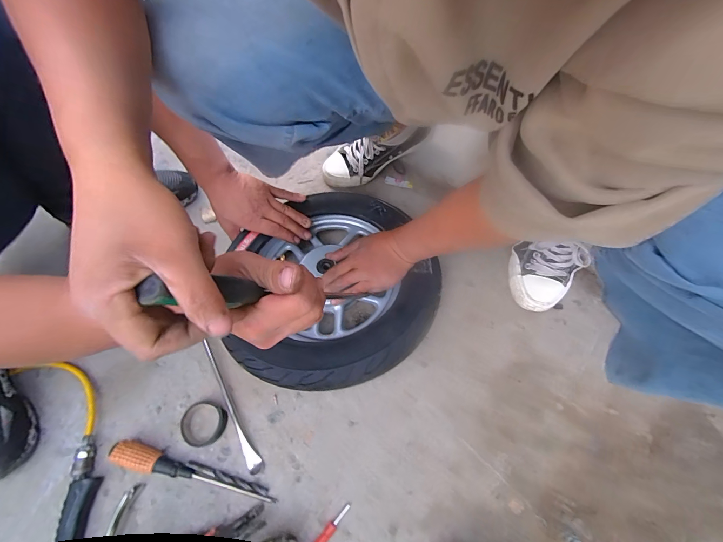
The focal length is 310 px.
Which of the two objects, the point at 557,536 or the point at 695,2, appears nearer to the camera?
the point at 695,2

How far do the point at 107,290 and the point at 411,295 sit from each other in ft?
1.20

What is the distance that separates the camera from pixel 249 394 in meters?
0.49

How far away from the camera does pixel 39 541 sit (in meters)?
0.41

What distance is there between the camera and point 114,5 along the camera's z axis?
0.24 meters

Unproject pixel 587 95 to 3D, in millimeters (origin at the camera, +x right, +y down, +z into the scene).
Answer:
(101, -78, 139)

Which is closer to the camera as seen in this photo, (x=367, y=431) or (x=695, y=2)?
(x=695, y=2)

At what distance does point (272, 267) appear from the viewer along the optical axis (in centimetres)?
24.9

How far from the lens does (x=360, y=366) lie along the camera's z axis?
401mm

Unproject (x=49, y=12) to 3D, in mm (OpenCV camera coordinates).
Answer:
(-200, -165, 200)

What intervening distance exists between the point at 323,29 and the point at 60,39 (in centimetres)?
21.0

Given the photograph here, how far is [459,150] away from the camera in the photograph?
0.63m

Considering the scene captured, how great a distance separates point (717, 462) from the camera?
42.3 centimetres

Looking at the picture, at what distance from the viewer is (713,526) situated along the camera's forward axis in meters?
0.39

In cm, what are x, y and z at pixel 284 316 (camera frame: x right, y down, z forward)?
(-6.2, 3.7, 25.3)

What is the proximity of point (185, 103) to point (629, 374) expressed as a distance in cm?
52.5

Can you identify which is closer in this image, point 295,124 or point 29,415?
point 295,124

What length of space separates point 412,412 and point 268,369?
221 millimetres

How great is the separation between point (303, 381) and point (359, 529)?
0.20 metres

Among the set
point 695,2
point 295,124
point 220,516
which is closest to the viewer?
point 695,2

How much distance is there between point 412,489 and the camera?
1.382ft

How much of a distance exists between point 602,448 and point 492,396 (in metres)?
0.15

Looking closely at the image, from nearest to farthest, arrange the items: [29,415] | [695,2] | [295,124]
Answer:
[695,2], [295,124], [29,415]
